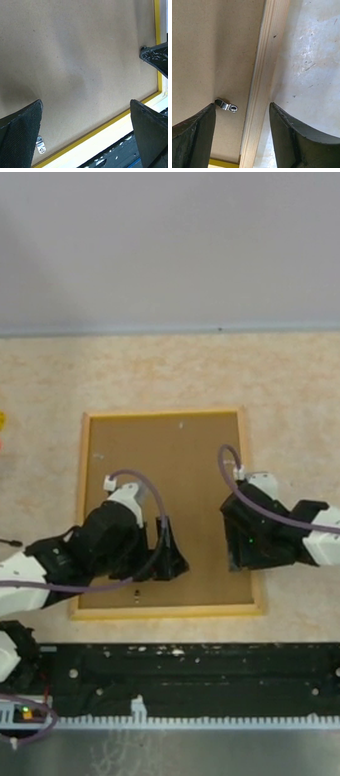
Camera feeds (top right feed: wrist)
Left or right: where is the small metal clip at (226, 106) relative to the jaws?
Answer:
Left.
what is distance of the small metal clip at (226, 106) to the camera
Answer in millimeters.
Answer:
152 mm.
